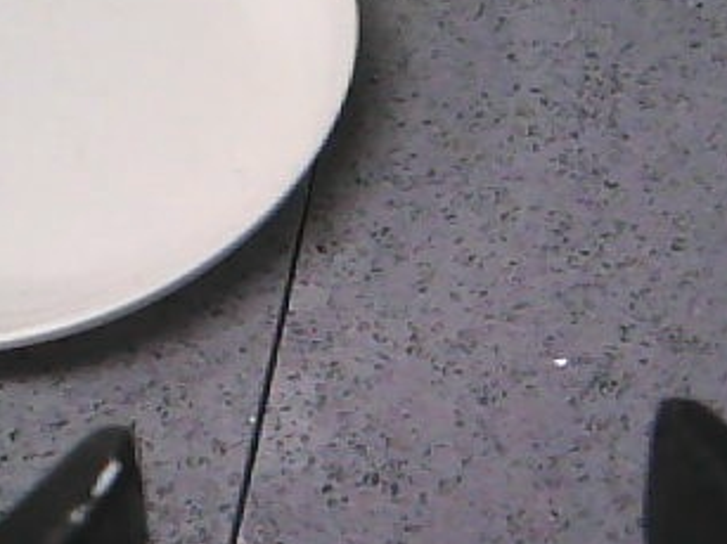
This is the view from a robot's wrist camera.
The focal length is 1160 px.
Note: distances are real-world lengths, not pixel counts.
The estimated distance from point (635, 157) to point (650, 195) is 1.3 cm.
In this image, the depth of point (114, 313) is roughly 27.8 cm.
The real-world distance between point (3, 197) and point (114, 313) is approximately 6.9 cm.
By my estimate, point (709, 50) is 34.8 cm from the camera.
